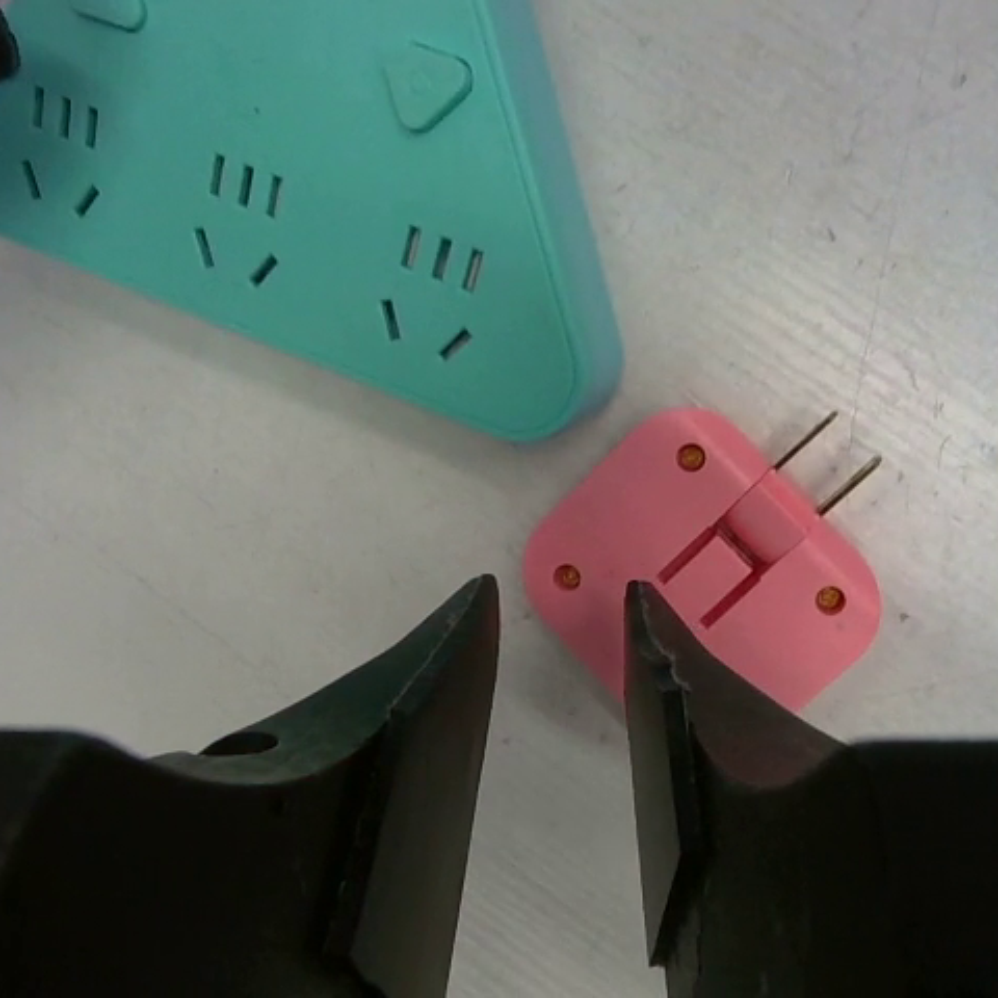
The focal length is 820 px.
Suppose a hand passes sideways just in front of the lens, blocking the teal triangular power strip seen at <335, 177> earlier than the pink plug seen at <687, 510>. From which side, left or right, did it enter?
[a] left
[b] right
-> a
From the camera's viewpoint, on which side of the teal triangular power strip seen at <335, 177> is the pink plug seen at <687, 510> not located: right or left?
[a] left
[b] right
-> a
